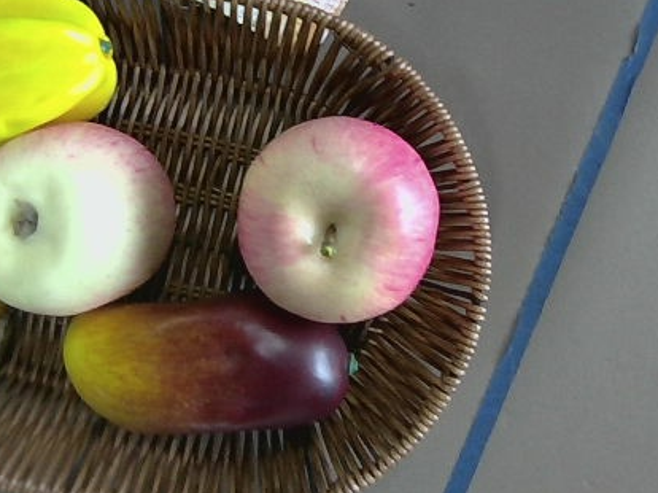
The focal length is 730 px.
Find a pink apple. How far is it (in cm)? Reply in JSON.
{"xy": [337, 209], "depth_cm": 27.1}
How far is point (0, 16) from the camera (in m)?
0.284
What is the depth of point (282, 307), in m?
0.286
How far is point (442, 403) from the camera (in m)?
0.308
